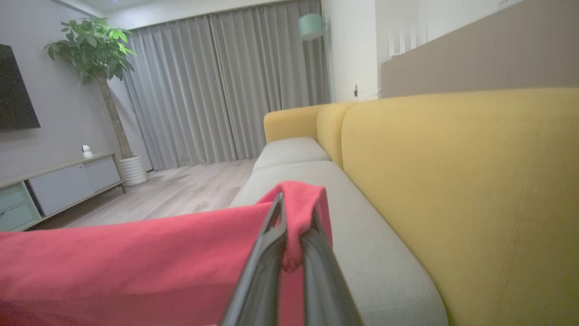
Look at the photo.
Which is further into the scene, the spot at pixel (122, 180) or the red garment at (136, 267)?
The more distant is the spot at pixel (122, 180).
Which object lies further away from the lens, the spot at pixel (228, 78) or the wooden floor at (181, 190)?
The spot at pixel (228, 78) is deeper.
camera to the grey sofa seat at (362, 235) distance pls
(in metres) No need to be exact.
The grey sofa seat at (362, 235) sits about 0.6 m away.
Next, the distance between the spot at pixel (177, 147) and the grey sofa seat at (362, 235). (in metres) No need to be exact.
That's roughly 3.7 m.
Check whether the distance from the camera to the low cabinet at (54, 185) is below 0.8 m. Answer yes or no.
No
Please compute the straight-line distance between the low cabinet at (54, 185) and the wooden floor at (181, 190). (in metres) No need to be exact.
About 1.0 m, straight-line.
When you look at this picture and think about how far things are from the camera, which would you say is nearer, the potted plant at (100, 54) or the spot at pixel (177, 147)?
The potted plant at (100, 54).
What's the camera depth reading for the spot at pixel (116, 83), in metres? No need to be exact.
Close to 3.1 m.
